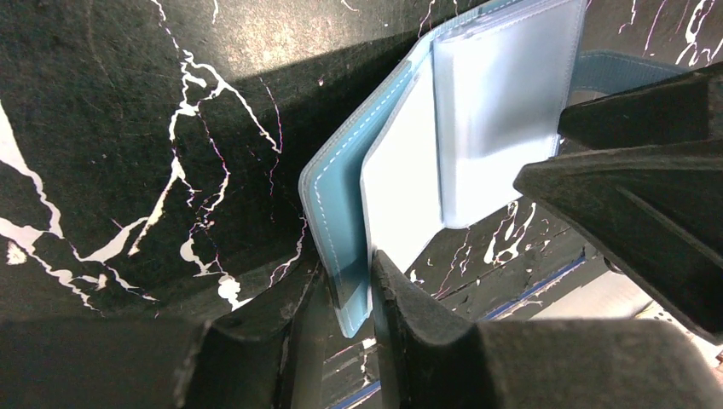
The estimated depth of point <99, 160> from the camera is 3.9 in.
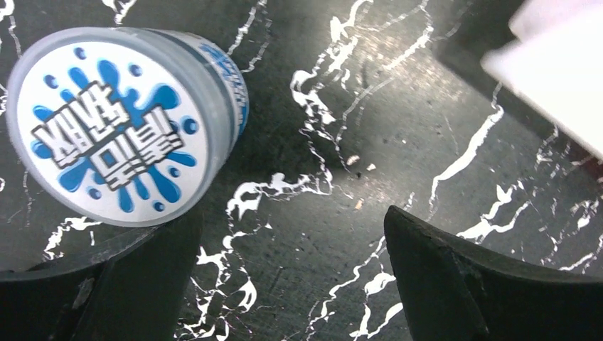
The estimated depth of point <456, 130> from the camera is 6.5 in.
